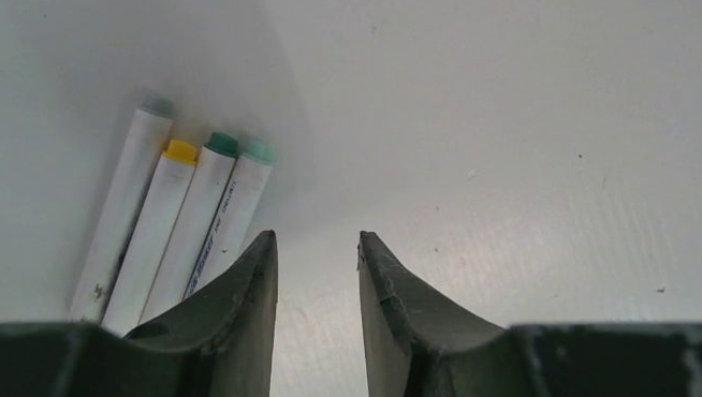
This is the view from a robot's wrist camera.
Looking at point [509, 303] and point [370, 269], the camera sits closer to point [370, 269].
Straight-line distance, point [572, 50] to point [562, 260]: 0.092 metres.
Comparing how far point [572, 50] and point [156, 120] are from the camera, the nearer is point [156, 120].
Between point [509, 303] and point [156, 120], the distance is 0.168 metres.
Going straight from point [370, 269] to point [471, 335] covers 0.041 metres.
The depth of point [471, 335] is 0.072 metres.
By my estimate, point [5, 52] is 0.152 metres from the camera.
